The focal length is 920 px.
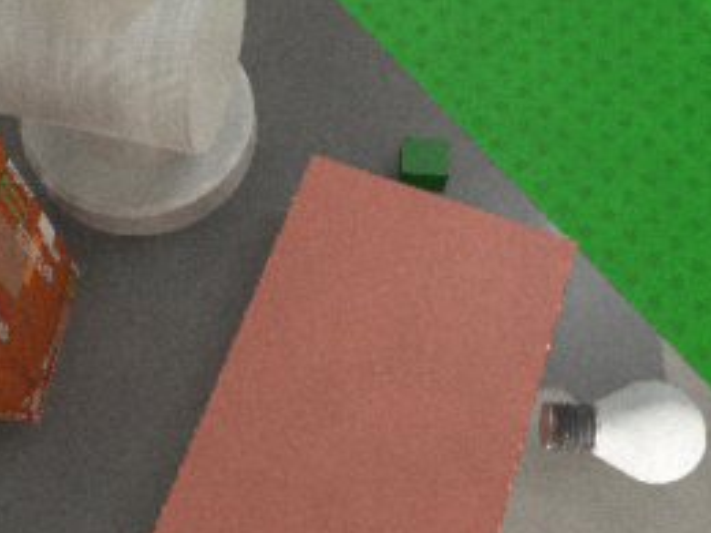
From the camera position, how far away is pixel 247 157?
0.556 m

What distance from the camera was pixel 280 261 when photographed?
48.9 centimetres

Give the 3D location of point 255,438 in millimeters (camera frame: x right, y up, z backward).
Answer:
(-49, -83, -455)

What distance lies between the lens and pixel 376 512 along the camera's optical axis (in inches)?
17.53

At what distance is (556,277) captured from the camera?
49.4cm

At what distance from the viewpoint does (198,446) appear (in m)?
0.452

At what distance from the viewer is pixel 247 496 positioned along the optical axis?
445 mm

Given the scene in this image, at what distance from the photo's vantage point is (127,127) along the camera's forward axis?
45.1cm

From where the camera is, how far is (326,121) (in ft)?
1.924

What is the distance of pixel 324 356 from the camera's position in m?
0.471
